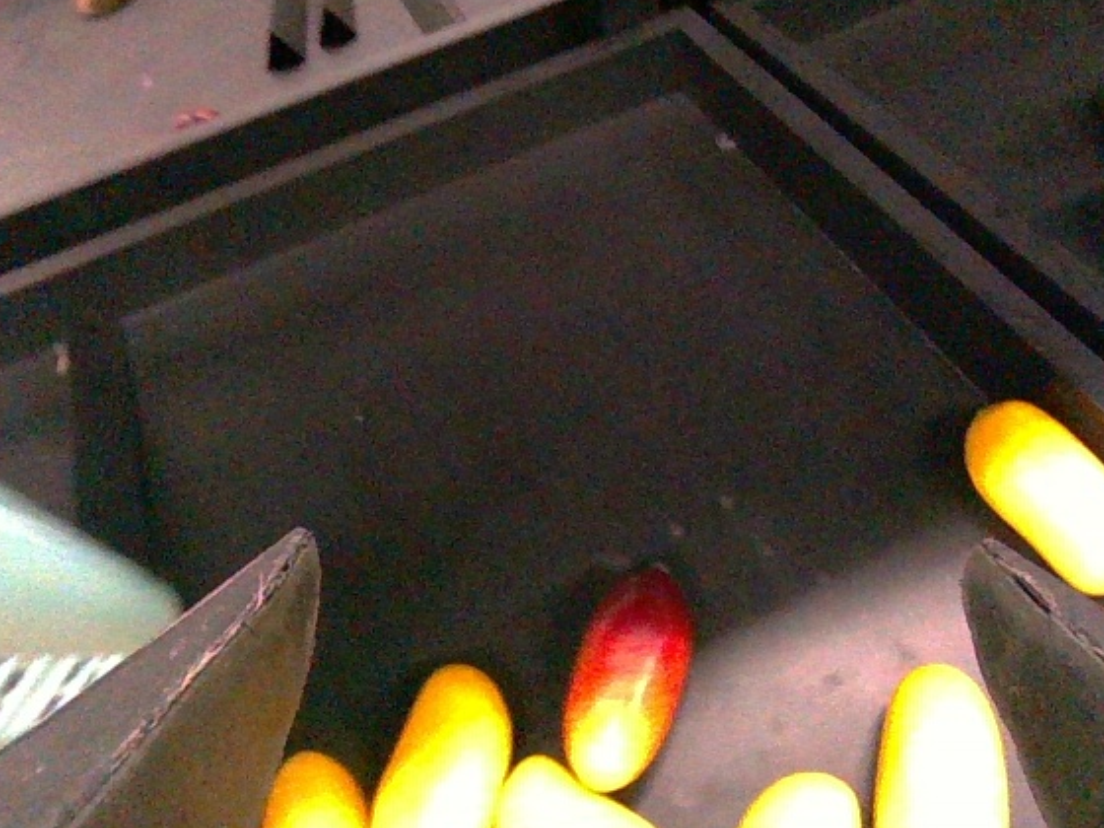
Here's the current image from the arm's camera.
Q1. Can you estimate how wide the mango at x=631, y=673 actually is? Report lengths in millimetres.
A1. 60 millimetres

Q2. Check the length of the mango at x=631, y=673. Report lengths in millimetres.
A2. 123 millimetres

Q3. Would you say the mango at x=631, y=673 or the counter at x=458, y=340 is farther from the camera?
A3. The counter

